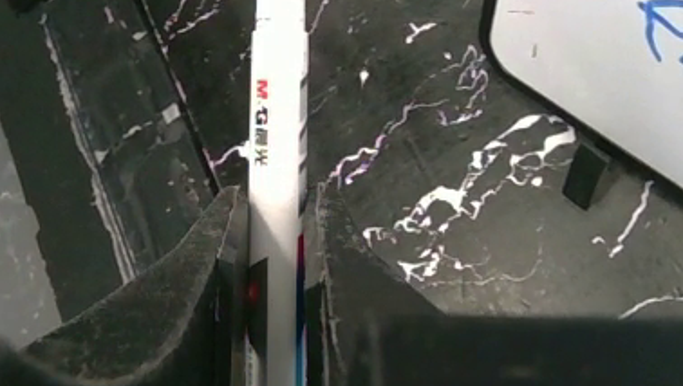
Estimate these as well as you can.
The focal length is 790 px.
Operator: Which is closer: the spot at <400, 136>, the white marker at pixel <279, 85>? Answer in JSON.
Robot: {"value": "white marker at pixel <279, 85>"}
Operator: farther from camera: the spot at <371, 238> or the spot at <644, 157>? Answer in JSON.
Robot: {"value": "spot at <371, 238>"}
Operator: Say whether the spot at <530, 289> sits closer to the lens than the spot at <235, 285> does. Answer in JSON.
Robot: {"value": false}
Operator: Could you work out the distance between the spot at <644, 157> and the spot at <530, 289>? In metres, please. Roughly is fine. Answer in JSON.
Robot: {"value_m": 0.08}
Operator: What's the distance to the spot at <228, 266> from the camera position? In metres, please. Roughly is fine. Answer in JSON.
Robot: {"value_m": 0.10}
